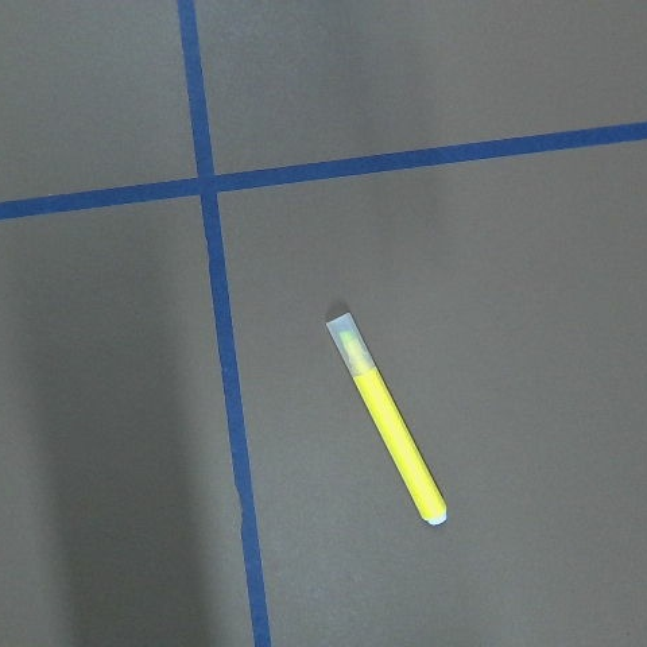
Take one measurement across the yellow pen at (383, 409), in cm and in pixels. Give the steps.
Real size ≈ 13.6 cm
Edge pixels: (336, 315), (440, 523)
Apparent size = √((440 − 336)² + (523 − 315)²) = 233 px
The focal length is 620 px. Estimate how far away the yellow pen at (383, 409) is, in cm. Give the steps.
Distance from the camera = focal length × real size ÷ apparent size = 620 × 13.6 ÷ 233 = 36.2 cm
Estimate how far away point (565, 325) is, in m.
0.37
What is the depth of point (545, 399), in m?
0.37
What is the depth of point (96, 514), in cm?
37.7
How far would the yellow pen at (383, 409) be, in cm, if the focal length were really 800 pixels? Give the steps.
Distance from the camera = focal length × real size ÷ apparent size = 800 × 13.6 ÷ 233 = 46.7 cm
